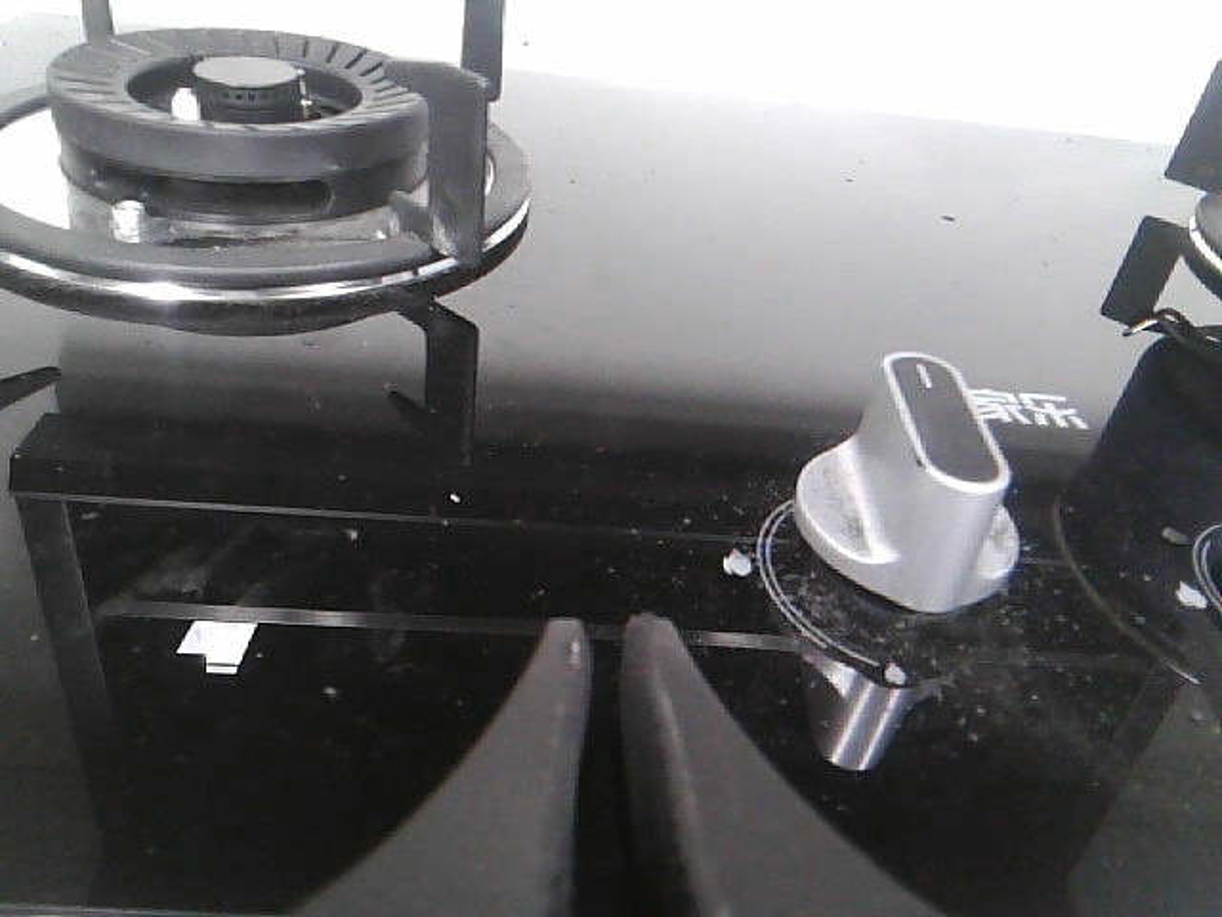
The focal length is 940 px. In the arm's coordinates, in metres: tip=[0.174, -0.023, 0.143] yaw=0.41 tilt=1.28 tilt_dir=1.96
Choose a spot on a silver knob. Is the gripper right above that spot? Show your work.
Silver knob: at (902, 507)
Going straight down, the gripper lands at: (580, 848)
Offset right in the picture ≈ 0.054 m
Offset up in the picture ≈ 0.053 m
Picture right, in the arm's axes = (cos(yaw), sin(yaw)) = (cos(0.41), sin(0.41)) = (0.917, 0.399)
Picture up, in the arm's axes = (-sin(yaw), cos(yaw)) = (-0.399, 0.917)
Move = offset right * picture right + offset up * picture up = 0.054 * (0.917, 0.399) + 0.053 * (-0.399, 0.917) = (0.028, 0.070) m
New position = tip + move = (0.174, -0.023) + (0.028, 0.070) = (0.202, 0.047) m
Length of the move = sqrt(0.028^2 + 0.070^2) = 0.075 m
Lined up (within 0.02 m)? 0.075 >= 0.02, so no
